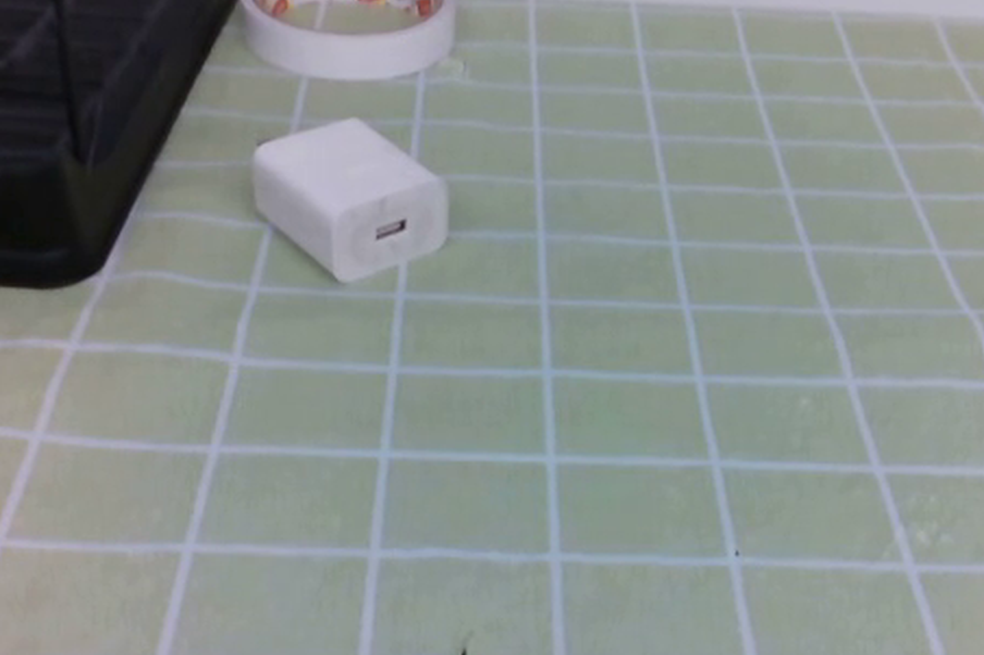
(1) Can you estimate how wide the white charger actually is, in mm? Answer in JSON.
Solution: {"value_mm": 65}
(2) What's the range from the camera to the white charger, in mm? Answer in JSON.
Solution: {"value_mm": 442}
